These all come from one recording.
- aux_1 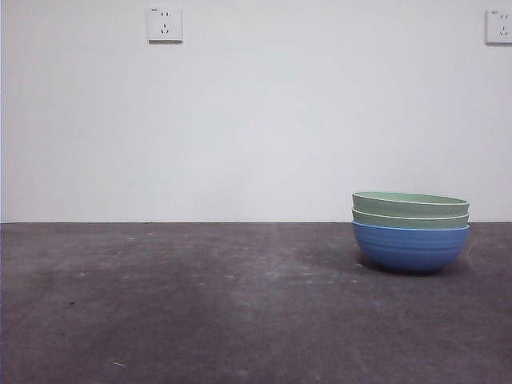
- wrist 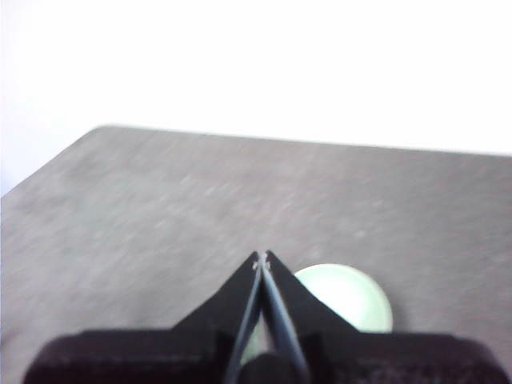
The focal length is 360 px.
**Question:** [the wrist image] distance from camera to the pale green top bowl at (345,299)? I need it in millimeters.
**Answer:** 502 millimeters

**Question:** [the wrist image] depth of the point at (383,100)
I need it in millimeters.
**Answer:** 727 millimeters

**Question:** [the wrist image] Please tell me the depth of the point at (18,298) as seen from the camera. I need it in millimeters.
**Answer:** 603 millimeters

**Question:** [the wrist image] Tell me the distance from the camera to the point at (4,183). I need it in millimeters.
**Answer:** 1270 millimeters

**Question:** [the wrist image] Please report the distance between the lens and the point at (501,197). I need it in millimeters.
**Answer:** 622 millimeters

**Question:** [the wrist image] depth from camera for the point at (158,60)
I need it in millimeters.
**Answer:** 839 millimeters

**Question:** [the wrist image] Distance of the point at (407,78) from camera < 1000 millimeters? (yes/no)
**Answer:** Yes

